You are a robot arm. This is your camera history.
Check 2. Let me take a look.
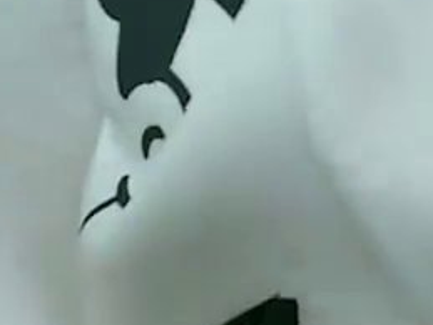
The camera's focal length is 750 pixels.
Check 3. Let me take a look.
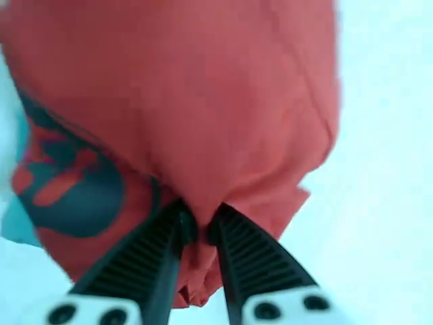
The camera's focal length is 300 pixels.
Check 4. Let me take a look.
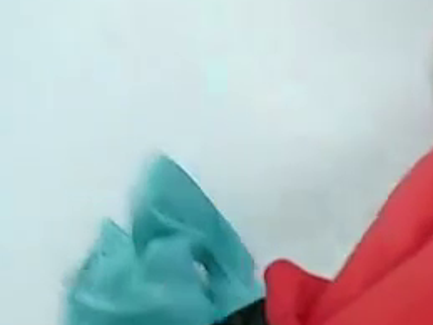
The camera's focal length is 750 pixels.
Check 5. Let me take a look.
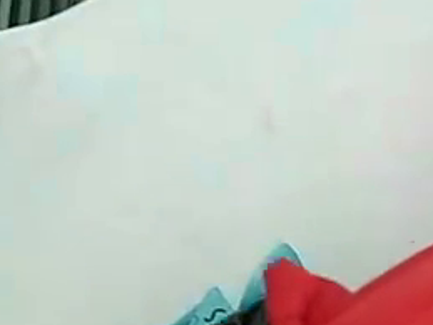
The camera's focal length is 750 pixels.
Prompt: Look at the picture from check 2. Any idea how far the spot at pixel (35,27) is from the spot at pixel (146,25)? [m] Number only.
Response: 0.024

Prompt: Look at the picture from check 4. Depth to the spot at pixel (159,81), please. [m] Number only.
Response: 0.425

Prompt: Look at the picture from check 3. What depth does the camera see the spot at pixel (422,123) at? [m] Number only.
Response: 0.191

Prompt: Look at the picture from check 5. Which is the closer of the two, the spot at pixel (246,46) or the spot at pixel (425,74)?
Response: spot at pixel (425,74)

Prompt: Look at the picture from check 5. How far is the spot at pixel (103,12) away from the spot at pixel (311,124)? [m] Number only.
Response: 0.244

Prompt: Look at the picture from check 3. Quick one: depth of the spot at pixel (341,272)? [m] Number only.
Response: 0.234

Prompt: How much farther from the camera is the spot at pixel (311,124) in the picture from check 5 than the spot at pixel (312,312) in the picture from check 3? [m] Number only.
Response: 0.390

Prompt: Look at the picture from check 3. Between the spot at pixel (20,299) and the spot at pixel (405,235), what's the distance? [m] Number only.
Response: 0.305

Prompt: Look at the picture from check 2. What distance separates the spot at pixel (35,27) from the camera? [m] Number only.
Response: 0.162

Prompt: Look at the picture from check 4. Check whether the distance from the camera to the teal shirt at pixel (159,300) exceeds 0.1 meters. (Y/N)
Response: Y

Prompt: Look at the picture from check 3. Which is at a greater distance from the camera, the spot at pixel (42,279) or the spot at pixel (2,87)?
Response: spot at pixel (42,279)

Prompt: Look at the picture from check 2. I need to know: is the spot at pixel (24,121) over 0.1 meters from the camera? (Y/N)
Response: Y

